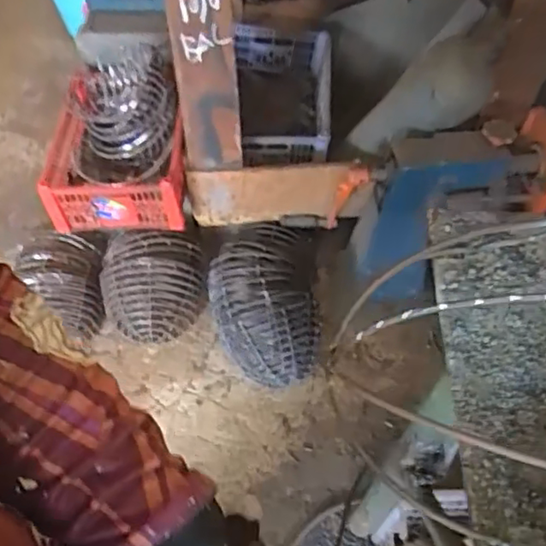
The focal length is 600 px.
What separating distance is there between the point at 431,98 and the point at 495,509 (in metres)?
1.14

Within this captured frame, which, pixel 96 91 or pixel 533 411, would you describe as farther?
pixel 96 91

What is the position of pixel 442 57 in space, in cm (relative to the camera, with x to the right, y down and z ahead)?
(35.6, -45.2, 130.8)

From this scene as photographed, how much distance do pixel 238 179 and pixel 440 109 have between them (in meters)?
0.48

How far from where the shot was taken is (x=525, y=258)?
0.50 meters

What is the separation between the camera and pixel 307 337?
1.34m

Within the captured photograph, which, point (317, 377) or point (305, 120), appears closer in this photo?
point (317, 377)

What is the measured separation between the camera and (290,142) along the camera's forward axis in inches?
59.89

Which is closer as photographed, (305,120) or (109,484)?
(109,484)

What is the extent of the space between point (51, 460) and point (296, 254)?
1.17 metres

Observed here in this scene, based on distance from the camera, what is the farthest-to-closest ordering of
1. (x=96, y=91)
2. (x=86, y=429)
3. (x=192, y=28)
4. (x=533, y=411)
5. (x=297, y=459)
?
1. (x=96, y=91)
2. (x=297, y=459)
3. (x=192, y=28)
4. (x=533, y=411)
5. (x=86, y=429)

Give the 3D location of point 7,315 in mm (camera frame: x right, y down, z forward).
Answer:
(-136, 22, 307)

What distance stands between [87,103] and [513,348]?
1.36m

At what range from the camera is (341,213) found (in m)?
1.51

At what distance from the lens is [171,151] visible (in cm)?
149.6

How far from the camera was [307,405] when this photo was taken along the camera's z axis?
53.69 inches

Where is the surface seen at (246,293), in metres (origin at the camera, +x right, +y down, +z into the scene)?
(-0.063, 0.051, 1.385)

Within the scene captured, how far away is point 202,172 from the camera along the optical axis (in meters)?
1.44

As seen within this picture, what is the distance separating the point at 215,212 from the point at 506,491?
1214mm

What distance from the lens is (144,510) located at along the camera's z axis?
0.29 meters

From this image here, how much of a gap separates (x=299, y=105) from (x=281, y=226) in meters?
0.41

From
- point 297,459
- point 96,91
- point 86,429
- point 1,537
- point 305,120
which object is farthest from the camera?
point 305,120

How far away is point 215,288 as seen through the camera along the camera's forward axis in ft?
4.80
